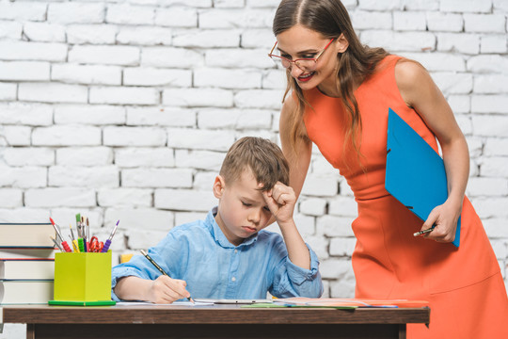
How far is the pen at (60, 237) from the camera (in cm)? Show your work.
Edge pixels: (49, 217), (69, 252)
True size parallel to the image plane ≈ 7.9 cm
Size in the image = √((69 - 49)² + (252 - 217)²) = 40 px
Focal length ≈ 1110 px
Distance from the camera = focal length · true size / size in the image = 1110 · 7.9 / 40 = 219.2 cm
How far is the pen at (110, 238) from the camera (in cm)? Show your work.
Edge pixels: (118, 220), (104, 252)
True size parallel to the image plane ≈ 6.9 cm
Size in the image = √((118 - 104)² + (252 - 220)²) = 35 px
Distance from the camera = focal length · true size / size in the image = 1110 · 6.9 / 35 = 218.8 cm
